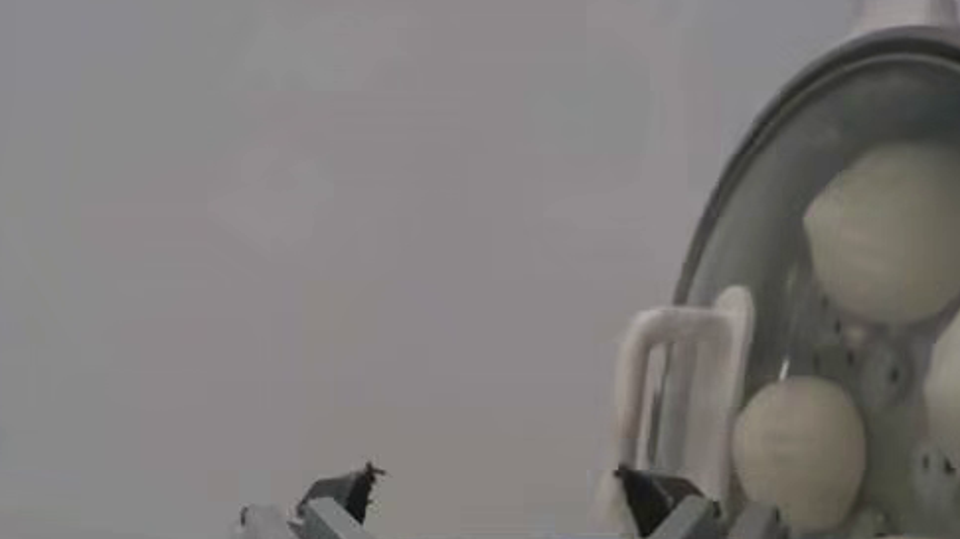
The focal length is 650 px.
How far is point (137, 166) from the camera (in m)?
0.524
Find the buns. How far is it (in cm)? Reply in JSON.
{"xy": [897, 228], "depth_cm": 26.0}
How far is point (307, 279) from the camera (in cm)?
52.7
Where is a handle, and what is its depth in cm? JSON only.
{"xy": [682, 399], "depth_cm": 37.7}
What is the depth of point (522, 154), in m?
0.551
